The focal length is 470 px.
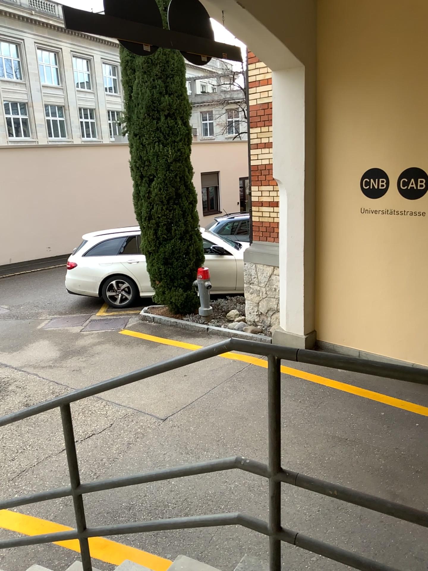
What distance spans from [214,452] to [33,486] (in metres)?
1.45

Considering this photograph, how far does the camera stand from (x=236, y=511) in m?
3.21

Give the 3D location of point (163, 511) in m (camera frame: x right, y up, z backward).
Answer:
(-0.35, -1.62, -3.31)

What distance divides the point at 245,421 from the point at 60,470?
5.51 ft

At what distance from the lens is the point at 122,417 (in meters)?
4.68

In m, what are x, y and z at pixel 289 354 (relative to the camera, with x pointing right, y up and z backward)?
(0.24, -0.24, -1.48)

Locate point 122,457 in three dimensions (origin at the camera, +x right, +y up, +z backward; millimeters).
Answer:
(-762, -1500, -3986)

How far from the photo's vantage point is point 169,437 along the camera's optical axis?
427 centimetres

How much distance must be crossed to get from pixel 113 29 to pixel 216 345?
9.45ft

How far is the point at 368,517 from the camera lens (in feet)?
10.8

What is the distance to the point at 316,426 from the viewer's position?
4328 mm

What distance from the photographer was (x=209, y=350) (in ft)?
5.51

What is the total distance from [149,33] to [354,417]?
3798 millimetres

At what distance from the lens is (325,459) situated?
12.6ft

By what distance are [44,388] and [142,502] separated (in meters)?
1.86

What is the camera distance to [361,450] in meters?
3.95

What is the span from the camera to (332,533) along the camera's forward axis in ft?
10.3
